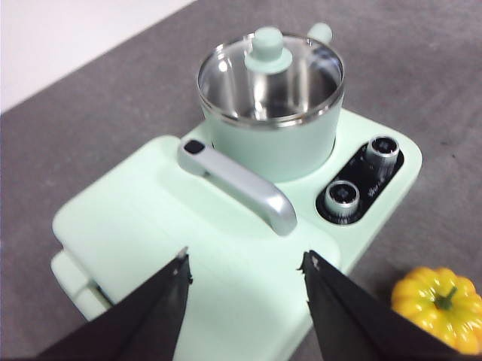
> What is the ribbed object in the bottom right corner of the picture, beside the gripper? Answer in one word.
Pumpkin
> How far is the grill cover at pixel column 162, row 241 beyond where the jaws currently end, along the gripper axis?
17.2 cm.
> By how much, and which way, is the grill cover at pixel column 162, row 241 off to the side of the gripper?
Left 7.9 cm.
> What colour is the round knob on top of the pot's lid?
Pale mint green
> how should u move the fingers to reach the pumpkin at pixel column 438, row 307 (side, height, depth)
Right 16.3 cm; down 13.3 cm; forward 13.2 cm.
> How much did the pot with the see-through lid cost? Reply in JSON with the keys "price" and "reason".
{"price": null, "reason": "The photo doesn't show what the pot cost."}
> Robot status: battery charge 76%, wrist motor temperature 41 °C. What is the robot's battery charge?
The battery charge is 76%.
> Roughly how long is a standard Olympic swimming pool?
An Olympic swimming pool is 50 metres long.
